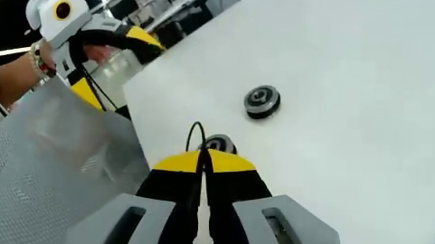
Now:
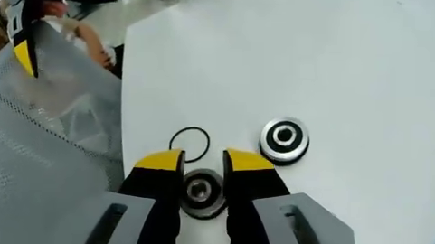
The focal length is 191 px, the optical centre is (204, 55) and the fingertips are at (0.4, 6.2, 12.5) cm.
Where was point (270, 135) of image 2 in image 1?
[249, 99]
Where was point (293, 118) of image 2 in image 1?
[265, 85]
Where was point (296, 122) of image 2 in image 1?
[267, 87]
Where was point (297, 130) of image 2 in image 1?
[268, 90]
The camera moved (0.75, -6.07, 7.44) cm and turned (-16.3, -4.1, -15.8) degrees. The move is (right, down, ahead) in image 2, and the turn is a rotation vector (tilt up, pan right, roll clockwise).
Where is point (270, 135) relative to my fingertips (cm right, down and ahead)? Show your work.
In image 1: (249, 99)
Lens distortion: too large to triangulate
Estimated depth ≈ 14.1 cm
Right of the camera ≈ 5.5 cm
Down from the camera ≈ 6.5 cm
Offset = (right, down, depth) − fingertips = (5.5, 6.5, 14.1) − (0.4, 6.2, 12.5) = (5.1, 0.3, 1.6) cm
Would the fingertips close on that exact spot? no
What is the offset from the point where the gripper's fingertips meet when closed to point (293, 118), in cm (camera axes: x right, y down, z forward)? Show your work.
In image 1: (265, 85)
Lens distortion: too large to triangulate
Estimated depth ≈ 14.6 cm
Right of the camera ≈ 7.7 cm
Down from the camera ≈ 5.4 cm
Offset = (right, down, depth) − fingertips = (7.7, 5.4, 14.6) − (0.4, 6.2, 12.5) = (7.3, -0.8, 2.1) cm
Would the fingertips close on that exact spot? no
